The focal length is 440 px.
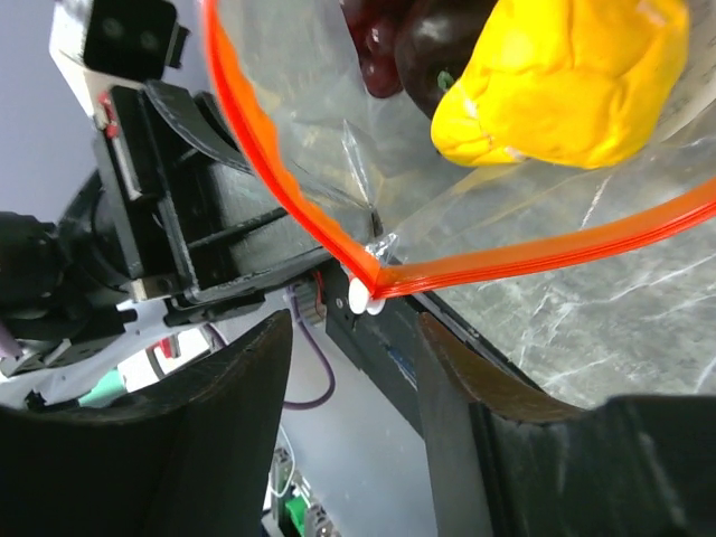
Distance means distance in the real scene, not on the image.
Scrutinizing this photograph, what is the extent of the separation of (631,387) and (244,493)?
0.217 meters

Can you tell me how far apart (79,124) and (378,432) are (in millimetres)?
510

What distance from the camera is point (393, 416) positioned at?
1.431ft

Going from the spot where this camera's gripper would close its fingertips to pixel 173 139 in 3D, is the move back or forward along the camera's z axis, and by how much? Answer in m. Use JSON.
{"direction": "forward", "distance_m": 0.047}

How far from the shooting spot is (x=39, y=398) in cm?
43.4

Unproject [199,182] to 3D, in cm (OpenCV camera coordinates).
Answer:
(-7.5, -3.8, 19.8)

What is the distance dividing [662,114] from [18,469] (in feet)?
0.754

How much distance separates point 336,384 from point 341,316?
0.115 metres

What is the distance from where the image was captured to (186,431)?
6.5cm

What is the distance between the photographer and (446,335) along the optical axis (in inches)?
4.56

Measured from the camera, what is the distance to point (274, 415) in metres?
0.125

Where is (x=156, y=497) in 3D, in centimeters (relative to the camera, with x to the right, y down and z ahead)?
(-2.9, 3.2, 6.1)

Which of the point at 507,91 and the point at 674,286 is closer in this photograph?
the point at 507,91

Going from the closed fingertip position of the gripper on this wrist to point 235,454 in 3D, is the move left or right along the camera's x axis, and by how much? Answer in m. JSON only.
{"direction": "left", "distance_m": 0.021}

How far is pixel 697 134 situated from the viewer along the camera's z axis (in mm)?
177

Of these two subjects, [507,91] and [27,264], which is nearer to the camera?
[507,91]

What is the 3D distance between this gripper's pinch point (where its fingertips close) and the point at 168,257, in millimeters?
100

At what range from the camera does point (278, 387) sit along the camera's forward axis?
12.7 cm

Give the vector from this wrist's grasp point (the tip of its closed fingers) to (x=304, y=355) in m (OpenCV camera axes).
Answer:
(-0.075, 0.097, 0.421)

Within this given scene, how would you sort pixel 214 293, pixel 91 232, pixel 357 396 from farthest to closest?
pixel 357 396, pixel 91 232, pixel 214 293

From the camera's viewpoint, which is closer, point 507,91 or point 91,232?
point 507,91

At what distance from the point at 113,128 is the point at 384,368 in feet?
1.010

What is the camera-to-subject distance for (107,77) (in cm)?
20.7

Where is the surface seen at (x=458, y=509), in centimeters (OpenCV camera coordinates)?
(1.6, 4.4, 7.8)

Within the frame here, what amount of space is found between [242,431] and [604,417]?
0.077 m

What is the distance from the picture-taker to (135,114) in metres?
0.188

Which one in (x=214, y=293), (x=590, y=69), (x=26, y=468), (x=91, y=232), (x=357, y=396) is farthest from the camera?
(x=357, y=396)
